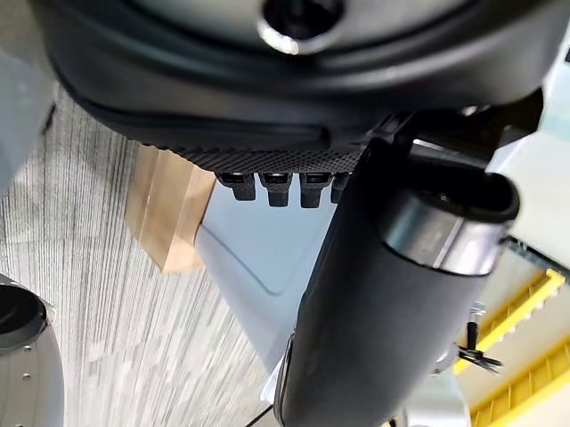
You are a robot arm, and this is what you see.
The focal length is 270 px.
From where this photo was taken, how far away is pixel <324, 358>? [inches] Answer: 3.4
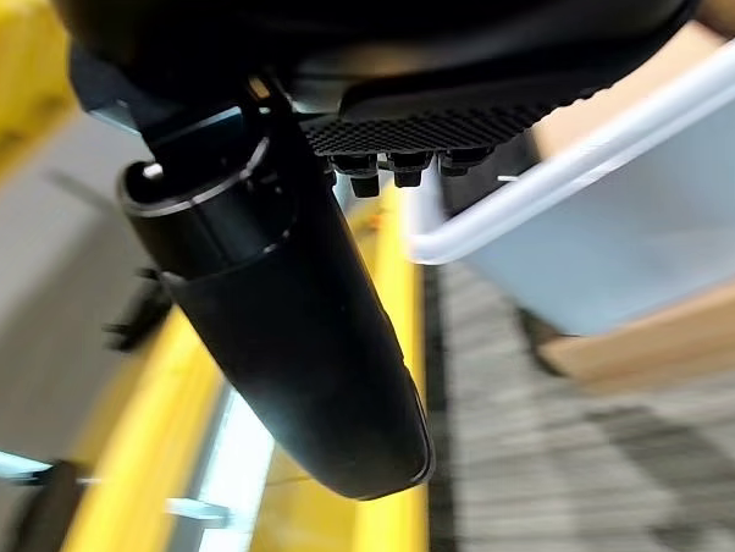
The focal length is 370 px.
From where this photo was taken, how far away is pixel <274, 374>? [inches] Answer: 2.7
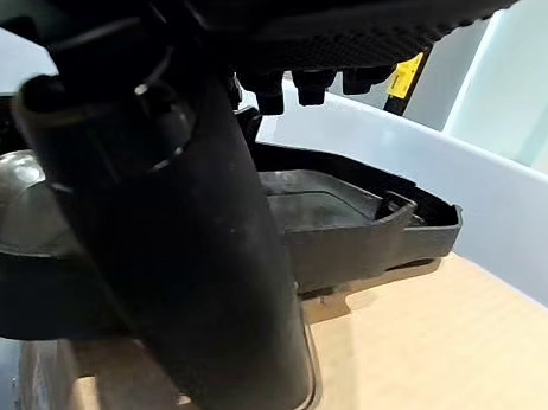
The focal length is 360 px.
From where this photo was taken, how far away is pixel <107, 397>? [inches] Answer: 3.8
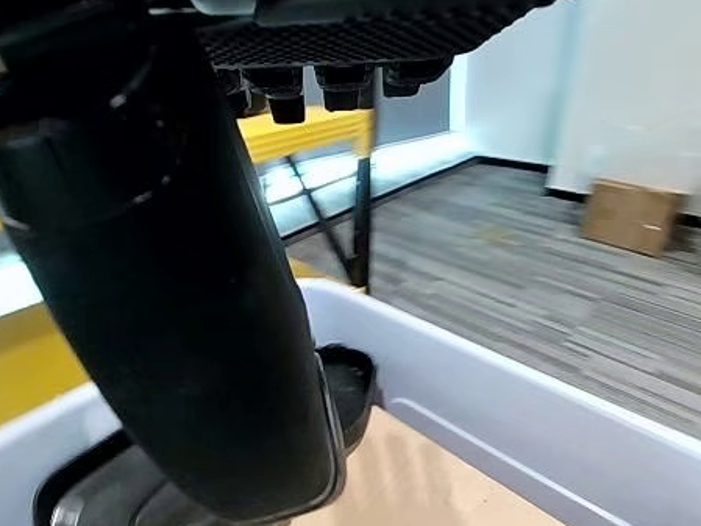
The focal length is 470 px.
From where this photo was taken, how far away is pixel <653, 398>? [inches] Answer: 44.9
